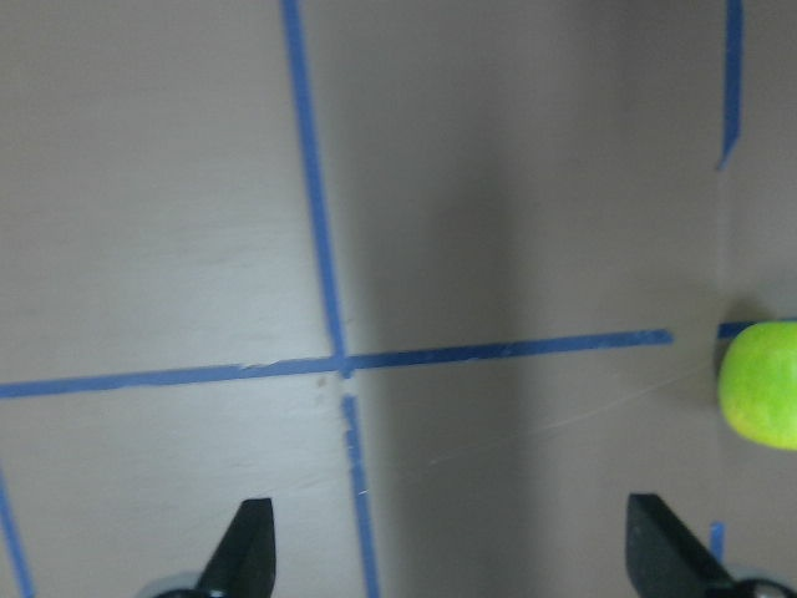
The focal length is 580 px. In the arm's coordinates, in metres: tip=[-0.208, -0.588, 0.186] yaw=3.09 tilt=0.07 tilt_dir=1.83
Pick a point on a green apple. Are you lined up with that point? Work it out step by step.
Green apple: pixel (760, 366)
Where the gripper would land: (417, 336)
Gap right in the picture: about 0.186 m
Gap up in the picture: about -0.010 m
Picture right, in the arm's axes = (cos(yaw), sin(yaw)) = (cos(3.09), sin(3.09)) = (-0.999, 0.052)
Picture up, in the arm's axes = (-sin(yaw), cos(yaw)) = (-0.052, -0.999)
Move = gap right * picture right + gap up * picture up = 0.186 * (-0.999, 0.052) + (-0.010) * (-0.052, -0.999) = (-0.185, 0.020) m
New position = tip + move = (-0.208, -0.588) + (-0.185, 0.020) = (-0.393, -0.568) m
Length of the move = sqrt((-0.185)^2 + 0.020^2) = 0.186 m
Lined up (within 0.02 m)? 0.186 >= 0.02, so no
